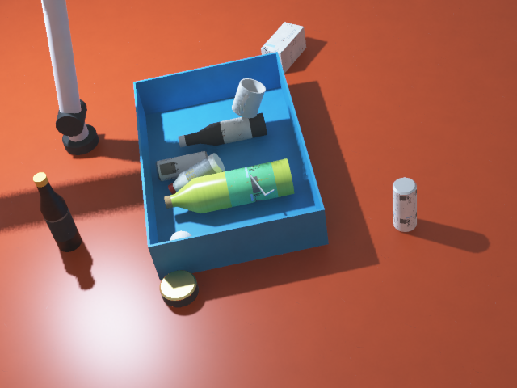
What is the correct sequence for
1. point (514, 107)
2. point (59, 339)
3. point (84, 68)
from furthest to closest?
point (84, 68) > point (514, 107) > point (59, 339)

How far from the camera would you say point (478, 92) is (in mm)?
2224

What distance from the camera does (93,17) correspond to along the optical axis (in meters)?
2.727

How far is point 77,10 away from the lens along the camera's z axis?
2770 mm

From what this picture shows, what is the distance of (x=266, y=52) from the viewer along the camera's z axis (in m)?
2.359

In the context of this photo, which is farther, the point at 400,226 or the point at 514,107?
the point at 514,107

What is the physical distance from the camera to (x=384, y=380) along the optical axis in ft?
5.499

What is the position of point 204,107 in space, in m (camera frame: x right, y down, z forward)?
(-0.150, -0.243, 2.333)

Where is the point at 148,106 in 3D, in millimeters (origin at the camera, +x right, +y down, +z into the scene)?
(-307, -244, 2322)

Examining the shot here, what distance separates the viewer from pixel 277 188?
200.2 cm

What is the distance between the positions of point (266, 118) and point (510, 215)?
0.701 meters

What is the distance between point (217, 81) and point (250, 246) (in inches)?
23.42

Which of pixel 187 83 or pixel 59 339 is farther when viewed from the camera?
pixel 187 83

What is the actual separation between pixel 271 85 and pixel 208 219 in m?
0.499

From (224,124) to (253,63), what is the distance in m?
0.211

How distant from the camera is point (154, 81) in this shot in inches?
89.20

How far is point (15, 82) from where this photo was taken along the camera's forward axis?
2.541m

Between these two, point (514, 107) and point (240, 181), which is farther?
point (514, 107)

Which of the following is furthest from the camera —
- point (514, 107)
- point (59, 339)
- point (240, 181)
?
point (514, 107)

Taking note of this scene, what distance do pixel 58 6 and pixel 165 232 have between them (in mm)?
589

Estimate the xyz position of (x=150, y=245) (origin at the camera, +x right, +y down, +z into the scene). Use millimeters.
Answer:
(-239, 114, 1849)

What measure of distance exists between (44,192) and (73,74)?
363 mm

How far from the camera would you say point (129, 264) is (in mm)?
1977
